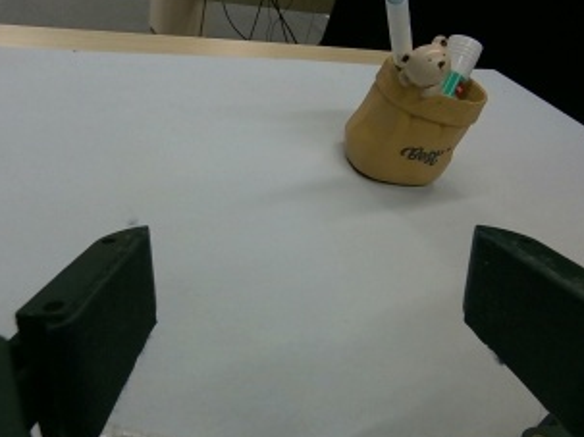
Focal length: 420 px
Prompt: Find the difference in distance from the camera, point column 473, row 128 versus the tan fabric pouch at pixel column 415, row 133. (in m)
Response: By about 0.172 m.

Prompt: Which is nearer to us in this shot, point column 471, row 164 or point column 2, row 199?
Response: It looks like point column 2, row 199 is nearer.

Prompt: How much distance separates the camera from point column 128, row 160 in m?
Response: Looks like 0.261 m.

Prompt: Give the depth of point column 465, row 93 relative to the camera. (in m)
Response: It's roughly 0.320 m from the lens.

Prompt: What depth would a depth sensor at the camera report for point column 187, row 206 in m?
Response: About 0.245 m from the camera.

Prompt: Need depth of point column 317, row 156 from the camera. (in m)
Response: Around 0.328 m.

